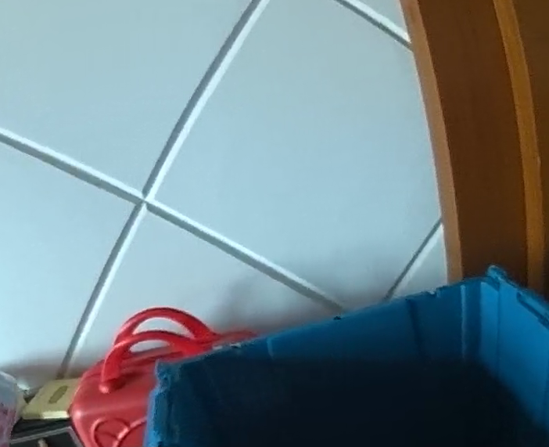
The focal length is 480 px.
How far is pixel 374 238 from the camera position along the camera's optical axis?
0.775m

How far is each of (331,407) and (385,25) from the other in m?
0.559

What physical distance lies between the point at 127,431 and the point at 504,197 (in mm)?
629

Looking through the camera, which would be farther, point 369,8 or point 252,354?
point 369,8

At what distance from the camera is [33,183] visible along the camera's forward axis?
2.289ft

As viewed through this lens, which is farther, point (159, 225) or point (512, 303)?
point (159, 225)

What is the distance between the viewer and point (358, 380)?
0.530m

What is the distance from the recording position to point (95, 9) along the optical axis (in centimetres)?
65.0

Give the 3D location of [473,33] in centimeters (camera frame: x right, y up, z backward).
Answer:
(26.9, 27.7, -59.4)

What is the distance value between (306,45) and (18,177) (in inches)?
18.83

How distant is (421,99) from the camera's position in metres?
0.727

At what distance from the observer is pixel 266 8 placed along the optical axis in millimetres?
676

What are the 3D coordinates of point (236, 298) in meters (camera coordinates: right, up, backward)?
(-0.061, -0.121, -0.777)

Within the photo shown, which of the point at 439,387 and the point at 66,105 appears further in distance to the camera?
the point at 66,105

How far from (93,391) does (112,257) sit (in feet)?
0.723

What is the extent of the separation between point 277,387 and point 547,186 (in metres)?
0.463

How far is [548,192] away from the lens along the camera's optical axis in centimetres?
61.2

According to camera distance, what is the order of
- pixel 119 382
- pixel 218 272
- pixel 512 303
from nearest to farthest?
pixel 512 303 < pixel 119 382 < pixel 218 272

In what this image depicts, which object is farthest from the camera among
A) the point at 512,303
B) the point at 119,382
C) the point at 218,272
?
the point at 218,272

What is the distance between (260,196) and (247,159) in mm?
60

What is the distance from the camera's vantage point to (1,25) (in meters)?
0.634

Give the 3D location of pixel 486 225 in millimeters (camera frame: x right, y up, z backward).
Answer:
(306, 12, -663)

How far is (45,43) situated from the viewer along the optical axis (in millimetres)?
652
